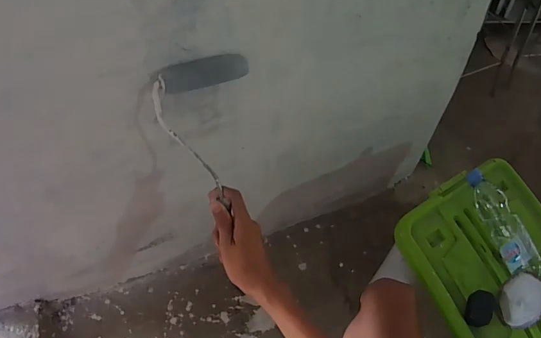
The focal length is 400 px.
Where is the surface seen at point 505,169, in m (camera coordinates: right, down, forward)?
(0.530, -0.005, 0.770)

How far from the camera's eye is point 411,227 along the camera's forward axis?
65.8 centimetres

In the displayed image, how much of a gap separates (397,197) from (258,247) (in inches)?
28.11

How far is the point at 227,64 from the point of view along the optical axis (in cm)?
48.6

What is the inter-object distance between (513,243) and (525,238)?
0.167 feet

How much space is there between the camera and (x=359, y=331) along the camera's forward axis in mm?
570

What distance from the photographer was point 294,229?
101.3 centimetres

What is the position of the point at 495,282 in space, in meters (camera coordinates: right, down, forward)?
(0.417, 0.192, 0.612)

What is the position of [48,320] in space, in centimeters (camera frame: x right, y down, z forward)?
(-51.2, 36.7, 78.3)

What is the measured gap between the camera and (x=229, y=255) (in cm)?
49.4

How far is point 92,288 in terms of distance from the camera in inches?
32.63

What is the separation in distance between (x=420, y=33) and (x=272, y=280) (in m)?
0.501

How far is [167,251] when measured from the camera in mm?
838

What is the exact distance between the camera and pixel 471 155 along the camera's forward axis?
1.304m

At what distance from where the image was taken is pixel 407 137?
953 mm

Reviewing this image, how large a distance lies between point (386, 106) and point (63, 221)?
25.74 inches
